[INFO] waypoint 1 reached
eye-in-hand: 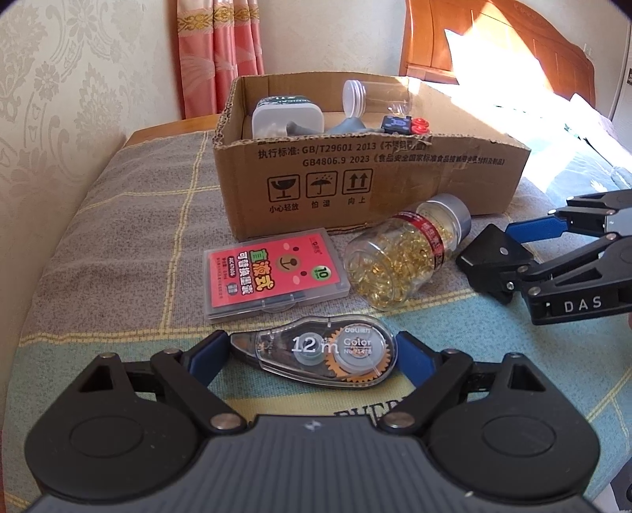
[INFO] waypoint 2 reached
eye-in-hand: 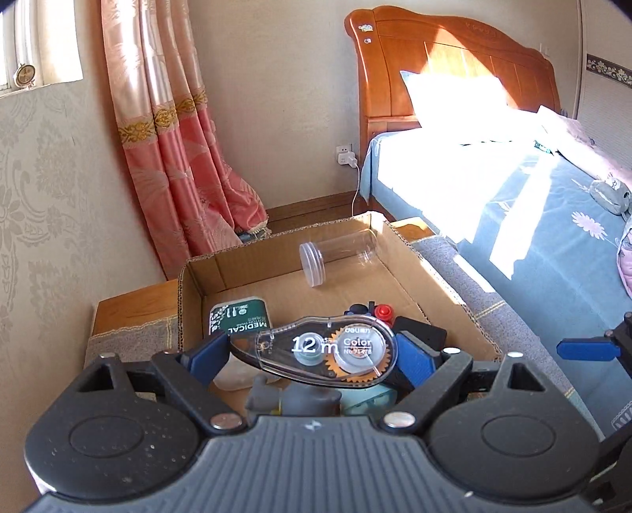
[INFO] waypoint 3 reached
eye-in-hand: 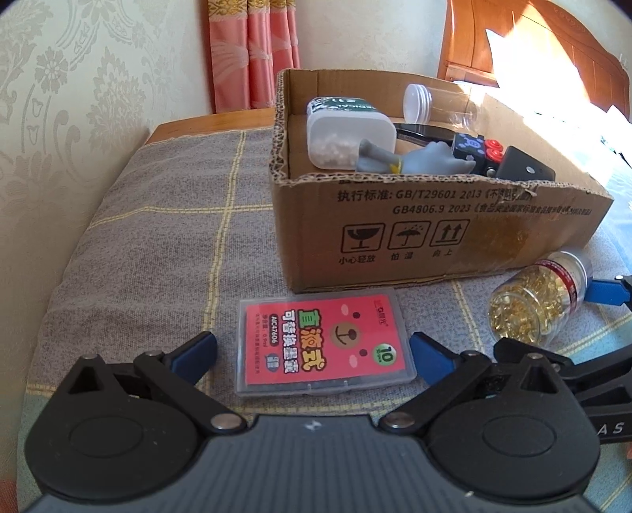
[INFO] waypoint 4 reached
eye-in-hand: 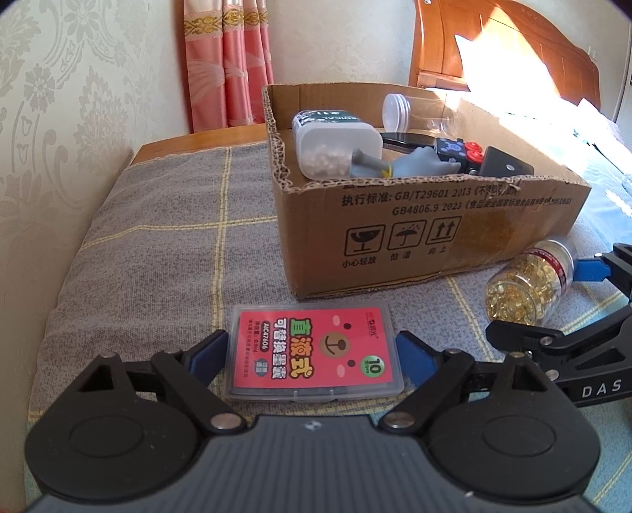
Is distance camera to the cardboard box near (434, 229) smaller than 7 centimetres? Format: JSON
{"value": false}
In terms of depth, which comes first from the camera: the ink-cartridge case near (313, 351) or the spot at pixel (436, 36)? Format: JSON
{"value": "ink-cartridge case near (313, 351)"}
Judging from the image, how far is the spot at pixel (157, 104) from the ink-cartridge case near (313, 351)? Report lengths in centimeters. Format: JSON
{"value_cm": 55.2}
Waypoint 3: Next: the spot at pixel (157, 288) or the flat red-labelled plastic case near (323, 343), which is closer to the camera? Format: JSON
{"value": "flat red-labelled plastic case near (323, 343)"}
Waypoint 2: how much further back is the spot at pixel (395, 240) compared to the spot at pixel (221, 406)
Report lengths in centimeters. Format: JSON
{"value_cm": 27.3}
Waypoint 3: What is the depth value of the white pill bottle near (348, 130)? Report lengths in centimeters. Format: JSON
{"value_cm": 19.1}
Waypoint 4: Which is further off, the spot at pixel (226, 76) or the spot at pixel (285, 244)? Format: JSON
{"value": "spot at pixel (226, 76)"}
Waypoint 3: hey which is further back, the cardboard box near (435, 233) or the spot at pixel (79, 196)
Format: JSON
{"value": "spot at pixel (79, 196)"}
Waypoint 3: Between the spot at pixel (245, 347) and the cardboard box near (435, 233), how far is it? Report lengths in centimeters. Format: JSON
{"value_cm": 11.2}
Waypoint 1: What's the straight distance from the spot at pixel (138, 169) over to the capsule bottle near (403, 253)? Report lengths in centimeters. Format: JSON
{"value_cm": 28.9}
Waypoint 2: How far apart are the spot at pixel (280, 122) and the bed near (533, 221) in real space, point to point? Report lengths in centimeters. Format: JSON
{"value_cm": 109.9}
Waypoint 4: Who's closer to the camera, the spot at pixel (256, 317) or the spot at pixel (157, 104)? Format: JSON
{"value": "spot at pixel (256, 317)"}
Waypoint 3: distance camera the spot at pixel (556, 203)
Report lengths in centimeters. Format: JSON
{"value_cm": 12.8}
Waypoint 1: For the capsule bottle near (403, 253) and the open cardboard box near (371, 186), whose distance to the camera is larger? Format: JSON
{"value": "open cardboard box"}
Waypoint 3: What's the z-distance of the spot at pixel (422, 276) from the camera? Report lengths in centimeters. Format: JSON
{"value_cm": 16.8}
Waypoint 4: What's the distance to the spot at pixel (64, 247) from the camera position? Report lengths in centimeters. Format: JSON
{"value_cm": 18.9}
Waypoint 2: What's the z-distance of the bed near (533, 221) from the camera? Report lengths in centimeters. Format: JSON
{"value_cm": 63.5}
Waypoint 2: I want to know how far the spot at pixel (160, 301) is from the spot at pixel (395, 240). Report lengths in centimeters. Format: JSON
{"value_cm": 32.6}
